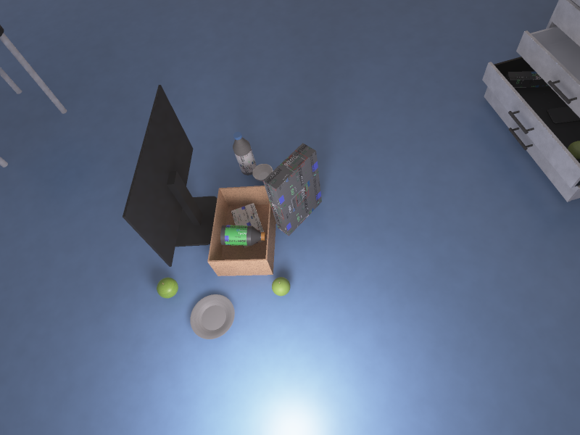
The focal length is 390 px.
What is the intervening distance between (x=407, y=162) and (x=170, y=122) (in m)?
0.903

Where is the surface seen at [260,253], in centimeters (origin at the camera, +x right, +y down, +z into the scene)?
(-10.6, 13.0, 141.9)

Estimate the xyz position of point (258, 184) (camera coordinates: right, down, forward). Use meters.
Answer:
(-0.128, -0.134, 1.588)

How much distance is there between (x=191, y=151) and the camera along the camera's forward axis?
153.5 cm

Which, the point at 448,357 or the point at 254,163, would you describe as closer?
the point at 448,357

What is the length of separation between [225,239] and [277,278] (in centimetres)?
22.1

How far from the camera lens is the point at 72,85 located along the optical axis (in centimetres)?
210.3

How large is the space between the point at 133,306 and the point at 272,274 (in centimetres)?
50.6

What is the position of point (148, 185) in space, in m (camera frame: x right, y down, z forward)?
(-0.419, -0.096, 1.163)

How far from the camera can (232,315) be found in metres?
1.297

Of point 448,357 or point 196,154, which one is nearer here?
point 448,357

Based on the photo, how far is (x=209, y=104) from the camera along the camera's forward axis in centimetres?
188.1

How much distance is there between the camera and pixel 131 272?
145.3cm

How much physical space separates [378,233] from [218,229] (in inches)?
22.56

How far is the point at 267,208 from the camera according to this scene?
59.77 inches

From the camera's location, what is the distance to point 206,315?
132.1 centimetres

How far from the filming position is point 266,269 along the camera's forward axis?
1.333 m

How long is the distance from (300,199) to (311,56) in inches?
37.96

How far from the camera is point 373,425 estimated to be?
1.093 metres

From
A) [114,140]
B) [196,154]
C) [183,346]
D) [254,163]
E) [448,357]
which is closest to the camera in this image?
[448,357]

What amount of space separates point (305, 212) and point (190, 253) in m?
0.456

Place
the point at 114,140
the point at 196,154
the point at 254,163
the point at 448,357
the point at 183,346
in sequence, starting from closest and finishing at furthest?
1. the point at 448,357
2. the point at 183,346
3. the point at 254,163
4. the point at 196,154
5. the point at 114,140
